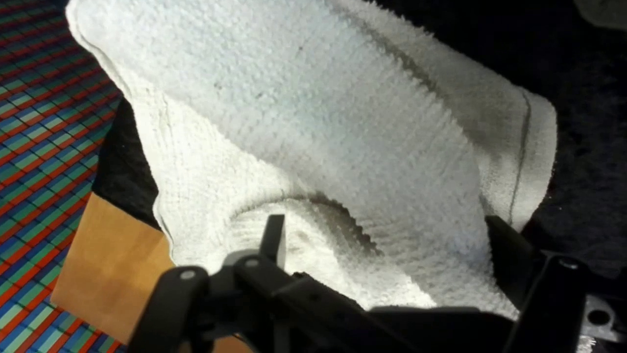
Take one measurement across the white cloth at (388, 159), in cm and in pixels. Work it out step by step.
Physical size ≈ 23.7 cm
Edge pixels: (127, 100), (543, 194)
Size in the image = √((543 - 127)² + (194 - 100)²) = 426 px
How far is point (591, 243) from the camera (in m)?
0.200
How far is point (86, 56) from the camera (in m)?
0.991
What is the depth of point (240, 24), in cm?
14.0
